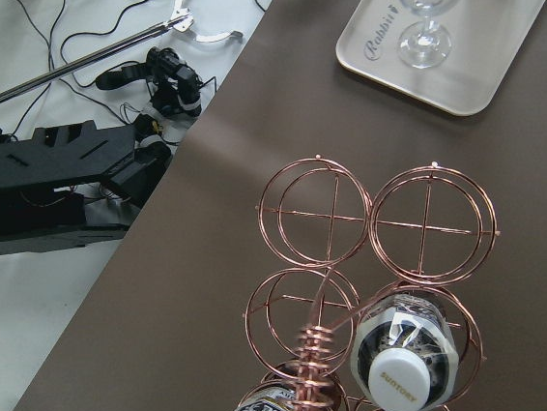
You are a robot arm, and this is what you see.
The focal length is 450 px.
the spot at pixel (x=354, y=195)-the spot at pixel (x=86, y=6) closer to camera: The spot at pixel (x=354, y=195)
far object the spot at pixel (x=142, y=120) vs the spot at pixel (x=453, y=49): The spot at pixel (x=142, y=120)
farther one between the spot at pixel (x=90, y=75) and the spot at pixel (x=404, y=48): The spot at pixel (x=90, y=75)
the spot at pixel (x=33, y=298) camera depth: 82.6 centimeters
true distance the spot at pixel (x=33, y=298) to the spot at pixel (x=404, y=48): 76.6 centimeters
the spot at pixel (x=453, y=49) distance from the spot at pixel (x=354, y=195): 24.0 centimeters
